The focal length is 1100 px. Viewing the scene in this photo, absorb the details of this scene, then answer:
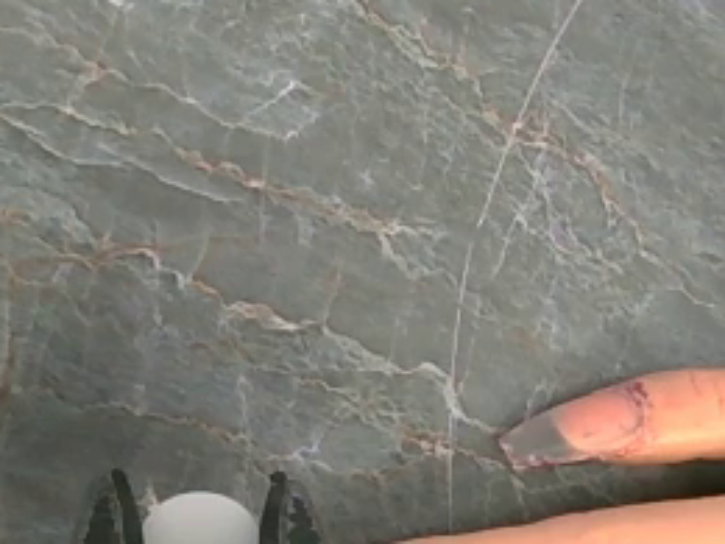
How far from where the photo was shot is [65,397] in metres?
0.16

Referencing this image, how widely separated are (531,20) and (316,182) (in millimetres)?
58

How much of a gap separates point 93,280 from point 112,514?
51 millimetres

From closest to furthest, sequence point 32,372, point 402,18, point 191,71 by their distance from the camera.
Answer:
point 32,372
point 191,71
point 402,18

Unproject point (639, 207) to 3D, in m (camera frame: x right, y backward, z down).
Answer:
(0.053, -0.222, -0.012)

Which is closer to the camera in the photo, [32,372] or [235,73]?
[32,372]

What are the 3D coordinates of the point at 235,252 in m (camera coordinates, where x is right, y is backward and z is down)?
(-0.021, -0.179, -0.003)

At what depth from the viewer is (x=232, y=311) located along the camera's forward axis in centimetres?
17.7

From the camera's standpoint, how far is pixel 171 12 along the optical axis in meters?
0.18

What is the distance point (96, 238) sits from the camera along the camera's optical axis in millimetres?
168

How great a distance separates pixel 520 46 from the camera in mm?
214

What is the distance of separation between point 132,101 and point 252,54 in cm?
2.3

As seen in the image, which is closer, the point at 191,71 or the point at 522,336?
the point at 191,71

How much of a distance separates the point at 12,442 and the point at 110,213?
0.04m

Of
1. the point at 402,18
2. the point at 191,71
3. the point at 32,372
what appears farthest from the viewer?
the point at 402,18

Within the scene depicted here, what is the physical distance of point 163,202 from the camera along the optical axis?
6.87 inches

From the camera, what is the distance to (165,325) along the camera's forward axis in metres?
0.17

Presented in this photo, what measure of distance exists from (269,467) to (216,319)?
0.083ft

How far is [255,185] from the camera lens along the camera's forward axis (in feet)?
0.60

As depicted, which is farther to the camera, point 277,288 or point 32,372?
point 277,288

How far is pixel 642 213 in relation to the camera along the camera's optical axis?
0.728 ft

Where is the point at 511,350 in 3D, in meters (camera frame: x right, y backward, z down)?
(0.026, -0.202, 0.014)
